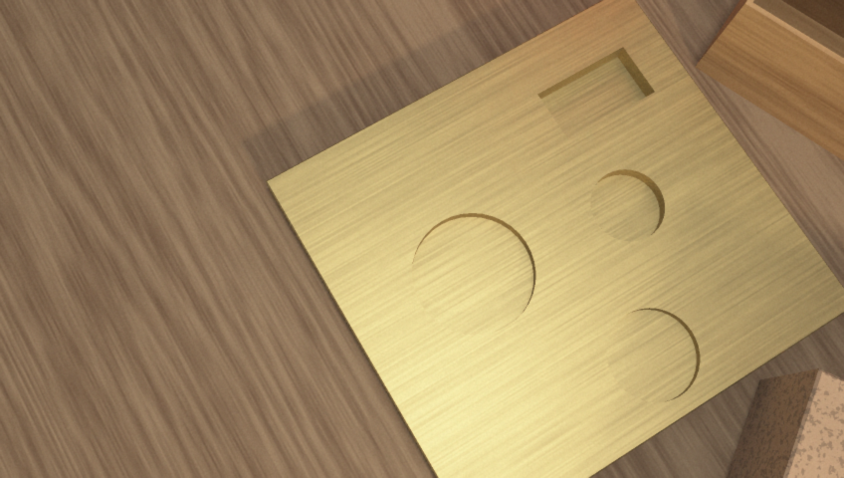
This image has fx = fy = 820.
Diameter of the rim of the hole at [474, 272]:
0.041m
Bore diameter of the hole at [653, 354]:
0.031m
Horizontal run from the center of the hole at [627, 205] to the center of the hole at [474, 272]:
0.058m
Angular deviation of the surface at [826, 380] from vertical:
89 degrees
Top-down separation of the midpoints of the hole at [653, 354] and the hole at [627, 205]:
0.051m
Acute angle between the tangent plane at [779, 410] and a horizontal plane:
90 degrees
